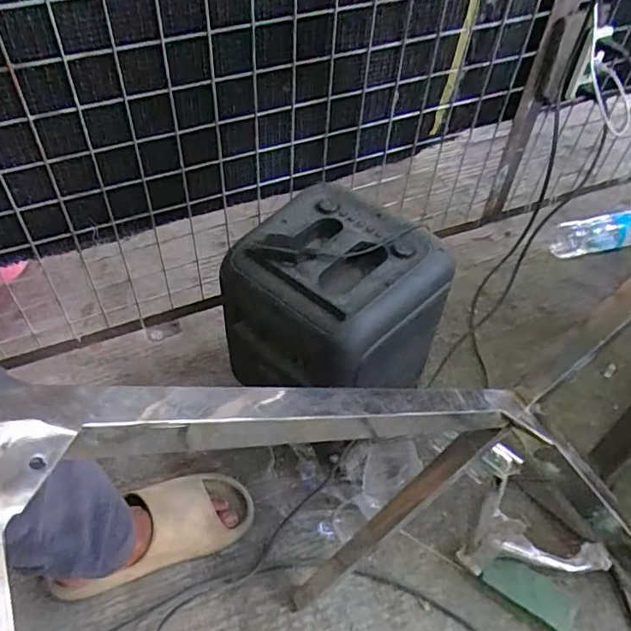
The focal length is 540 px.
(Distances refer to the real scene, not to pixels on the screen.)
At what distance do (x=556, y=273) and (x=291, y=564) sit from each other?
94.0 centimetres

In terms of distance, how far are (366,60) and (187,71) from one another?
0.260m

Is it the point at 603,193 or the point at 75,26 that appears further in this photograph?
the point at 603,193

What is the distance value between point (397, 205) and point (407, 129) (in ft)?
0.483

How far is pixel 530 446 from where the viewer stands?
0.497 metres

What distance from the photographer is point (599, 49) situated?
3.123 ft

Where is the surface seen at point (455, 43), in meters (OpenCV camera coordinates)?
(0.212, -0.414, 0.859)

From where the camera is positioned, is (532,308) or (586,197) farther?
(586,197)

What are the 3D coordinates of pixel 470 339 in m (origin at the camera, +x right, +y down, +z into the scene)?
(0.315, 0.050, 1.134)

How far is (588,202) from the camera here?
1418mm

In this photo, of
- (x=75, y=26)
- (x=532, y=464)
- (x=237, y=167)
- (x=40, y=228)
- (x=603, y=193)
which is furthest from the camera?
(x=603, y=193)

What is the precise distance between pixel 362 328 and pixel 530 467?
1.474 feet

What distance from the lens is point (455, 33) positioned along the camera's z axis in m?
0.846

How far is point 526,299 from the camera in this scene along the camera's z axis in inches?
46.35

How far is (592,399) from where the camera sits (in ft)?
3.483

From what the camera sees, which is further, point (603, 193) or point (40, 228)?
point (603, 193)

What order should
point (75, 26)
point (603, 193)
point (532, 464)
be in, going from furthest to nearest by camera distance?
point (603, 193)
point (532, 464)
point (75, 26)

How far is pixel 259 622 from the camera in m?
0.739

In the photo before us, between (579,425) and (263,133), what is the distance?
0.756m

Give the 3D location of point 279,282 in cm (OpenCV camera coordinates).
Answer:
(-5.0, -4.4, 73.7)

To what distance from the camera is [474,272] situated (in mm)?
1254

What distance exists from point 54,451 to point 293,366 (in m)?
0.578

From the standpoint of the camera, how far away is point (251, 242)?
0.763m
